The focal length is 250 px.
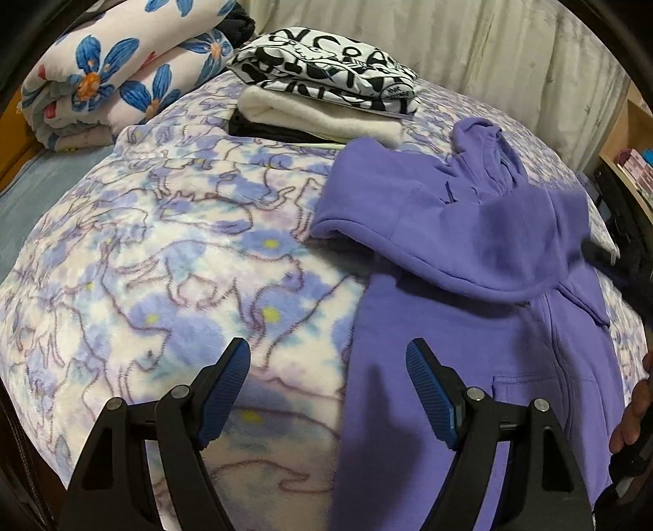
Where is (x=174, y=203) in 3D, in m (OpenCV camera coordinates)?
(-0.168, -0.082, 0.235)

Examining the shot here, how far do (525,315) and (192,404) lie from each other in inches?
11.83

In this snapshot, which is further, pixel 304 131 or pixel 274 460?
pixel 304 131

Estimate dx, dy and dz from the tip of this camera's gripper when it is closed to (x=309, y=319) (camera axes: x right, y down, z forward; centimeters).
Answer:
(-1.1, -0.3, 5.8)

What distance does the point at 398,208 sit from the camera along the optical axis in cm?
20.6

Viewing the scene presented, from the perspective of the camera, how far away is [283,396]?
14.9 cm

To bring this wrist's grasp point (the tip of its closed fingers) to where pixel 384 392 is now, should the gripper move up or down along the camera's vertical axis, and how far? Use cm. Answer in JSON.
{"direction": "down", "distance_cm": 4.1}

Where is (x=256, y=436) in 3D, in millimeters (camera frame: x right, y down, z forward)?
(-42, 97, 127)

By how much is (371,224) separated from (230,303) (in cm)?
12.5

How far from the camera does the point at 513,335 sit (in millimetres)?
192

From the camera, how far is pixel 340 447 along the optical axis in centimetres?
12.3

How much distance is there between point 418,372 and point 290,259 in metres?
0.152

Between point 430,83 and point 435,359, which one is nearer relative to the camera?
point 435,359

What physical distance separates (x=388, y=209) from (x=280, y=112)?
0.826 feet

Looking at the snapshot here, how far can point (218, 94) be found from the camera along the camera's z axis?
0.435 m

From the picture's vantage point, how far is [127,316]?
0.152m

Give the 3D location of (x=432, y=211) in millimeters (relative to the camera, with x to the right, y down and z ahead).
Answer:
(97, -59, 208)

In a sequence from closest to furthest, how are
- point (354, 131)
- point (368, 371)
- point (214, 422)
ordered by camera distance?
point (214, 422) < point (368, 371) < point (354, 131)

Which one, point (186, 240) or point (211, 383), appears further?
point (186, 240)

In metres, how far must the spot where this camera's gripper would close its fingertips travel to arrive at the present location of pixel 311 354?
0.048

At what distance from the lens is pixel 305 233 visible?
0.236 meters

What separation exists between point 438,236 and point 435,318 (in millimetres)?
68

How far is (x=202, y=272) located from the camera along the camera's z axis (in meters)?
0.192

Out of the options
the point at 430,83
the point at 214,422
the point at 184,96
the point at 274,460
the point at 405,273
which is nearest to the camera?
the point at 214,422

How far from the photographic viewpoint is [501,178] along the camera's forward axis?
1.201ft

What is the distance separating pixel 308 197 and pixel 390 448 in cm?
24.7

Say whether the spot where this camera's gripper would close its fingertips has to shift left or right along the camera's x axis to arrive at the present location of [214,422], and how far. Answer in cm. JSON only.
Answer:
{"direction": "left", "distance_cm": 3.6}
